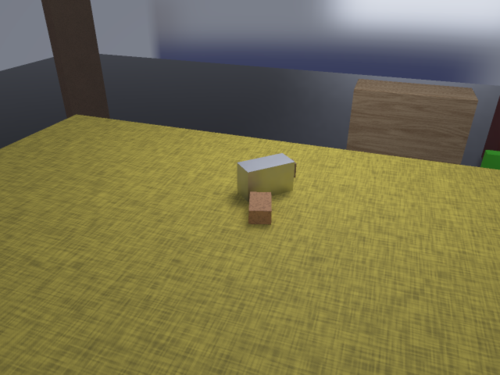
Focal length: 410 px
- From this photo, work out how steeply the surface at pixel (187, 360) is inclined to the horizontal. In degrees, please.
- about 0 deg
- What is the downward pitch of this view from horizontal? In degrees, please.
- about 29 deg
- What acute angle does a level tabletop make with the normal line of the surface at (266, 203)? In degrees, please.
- about 90 deg
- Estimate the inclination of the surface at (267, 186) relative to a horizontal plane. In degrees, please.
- about 90 deg
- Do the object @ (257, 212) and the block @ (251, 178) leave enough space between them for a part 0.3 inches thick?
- yes
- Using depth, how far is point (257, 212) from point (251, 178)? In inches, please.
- about 4.5 inches
